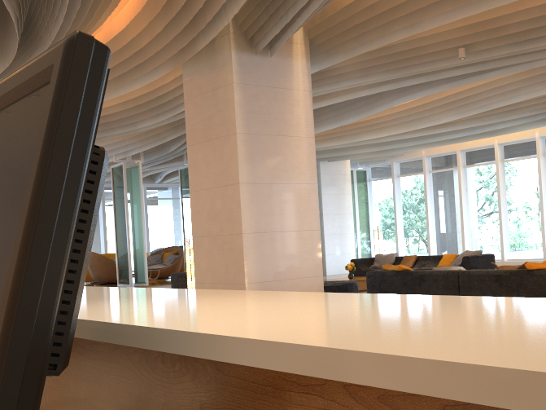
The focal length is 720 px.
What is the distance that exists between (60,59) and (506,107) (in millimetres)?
15757

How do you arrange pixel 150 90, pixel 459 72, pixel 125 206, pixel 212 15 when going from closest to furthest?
pixel 212 15 < pixel 459 72 < pixel 150 90 < pixel 125 206

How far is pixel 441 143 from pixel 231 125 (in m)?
11.5

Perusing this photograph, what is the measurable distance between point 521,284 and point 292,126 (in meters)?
3.59

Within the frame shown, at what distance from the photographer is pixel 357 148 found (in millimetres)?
20329

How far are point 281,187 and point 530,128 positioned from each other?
1006 centimetres

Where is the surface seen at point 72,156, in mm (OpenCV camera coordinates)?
(-141, -34, 535)

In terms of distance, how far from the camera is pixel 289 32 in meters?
8.55

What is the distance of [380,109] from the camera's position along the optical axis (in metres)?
13.8

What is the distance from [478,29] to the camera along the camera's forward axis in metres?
9.46

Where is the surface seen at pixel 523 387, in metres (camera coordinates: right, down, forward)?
(0.12, 0.09, 0.33)

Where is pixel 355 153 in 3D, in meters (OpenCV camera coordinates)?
(2.35, -1.46, 20.53)

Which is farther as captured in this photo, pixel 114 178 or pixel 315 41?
pixel 114 178

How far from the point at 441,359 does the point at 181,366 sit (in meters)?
0.39

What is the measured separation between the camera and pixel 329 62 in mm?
10036

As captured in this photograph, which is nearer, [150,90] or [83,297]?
[83,297]

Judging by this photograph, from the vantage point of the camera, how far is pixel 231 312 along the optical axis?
72 cm

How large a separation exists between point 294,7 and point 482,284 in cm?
424

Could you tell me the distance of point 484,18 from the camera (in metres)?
9.24

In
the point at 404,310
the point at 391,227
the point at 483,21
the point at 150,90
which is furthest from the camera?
the point at 391,227

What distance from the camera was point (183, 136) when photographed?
54.6 feet

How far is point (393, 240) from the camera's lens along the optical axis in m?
23.5

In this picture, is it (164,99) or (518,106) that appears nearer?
(164,99)
